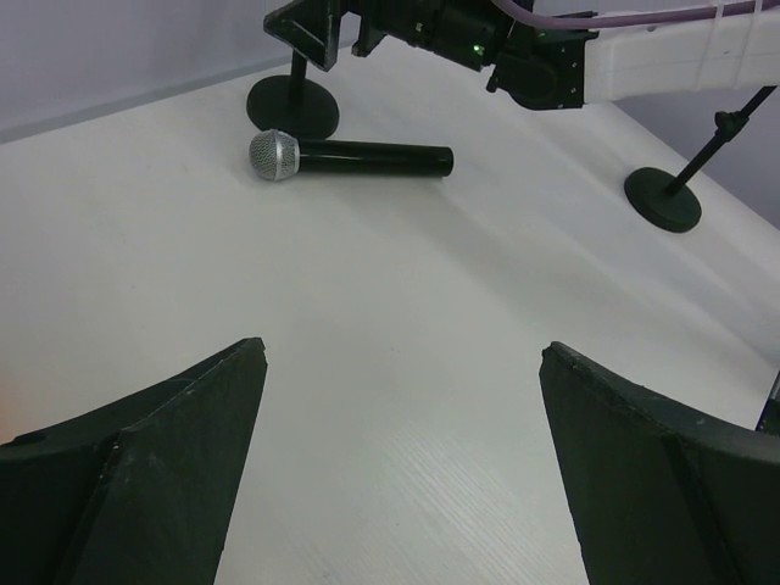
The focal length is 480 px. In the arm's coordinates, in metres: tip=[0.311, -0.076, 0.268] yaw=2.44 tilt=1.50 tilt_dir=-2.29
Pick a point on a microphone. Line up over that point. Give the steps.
Microphone: pixel (280, 157)
Where the gripper would land: (323, 515)
Gap right in the picture ≈ -0.078 m
Gap up in the picture ≈ 0.317 m
Picture right, in the arm's axes = (cos(yaw), sin(yaw)) = (cos(2.44), sin(2.44)) = (-0.764, 0.645)
Picture up, in the arm's axes = (-sin(yaw), cos(yaw)) = (-0.645, -0.764)
Move = gap right · picture right + gap up · picture up = -0.078 · (-0.764, 0.645) + 0.317 · (-0.645, -0.764) = (-0.145, -0.292) m
Goal = tip + move = (0.311, -0.076) + (-0.145, -0.292) = (0.166, -0.368) m
Length of the move = √((-0.145)² + (-0.292)²) = 0.326 m
Lined up already (within 0.02 m)? 0.326 ≥ 0.02, so no
